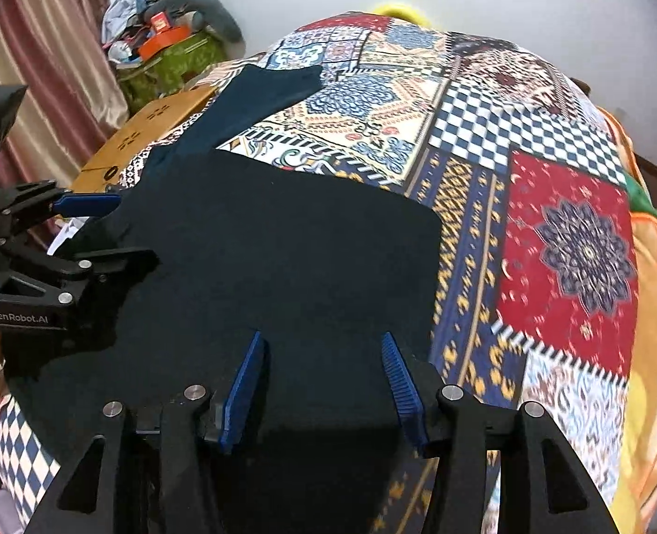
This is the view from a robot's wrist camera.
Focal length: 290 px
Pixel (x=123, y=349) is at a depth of 12 centimetres.
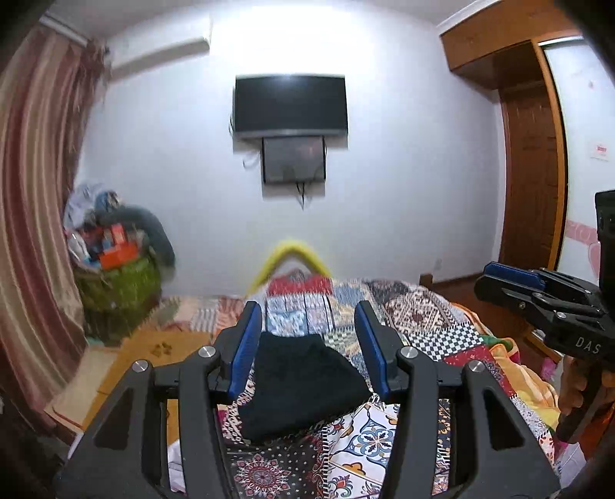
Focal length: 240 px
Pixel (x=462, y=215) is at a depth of 176 centimetres.
